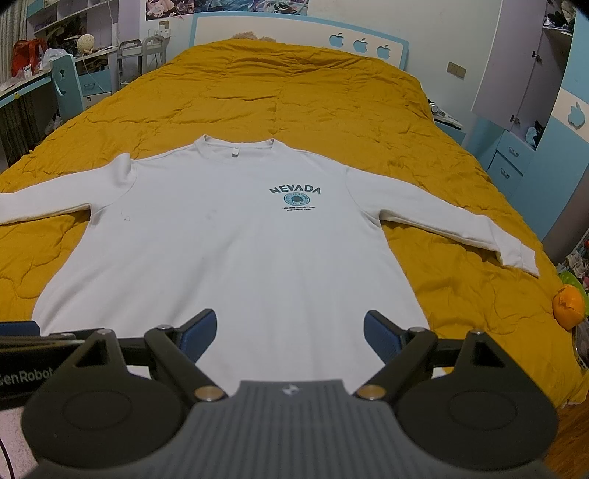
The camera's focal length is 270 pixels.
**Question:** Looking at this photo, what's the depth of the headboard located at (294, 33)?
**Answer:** 1.533 m.

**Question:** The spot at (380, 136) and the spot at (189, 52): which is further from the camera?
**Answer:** The spot at (189, 52).

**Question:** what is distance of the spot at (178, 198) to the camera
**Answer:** 0.485 m.

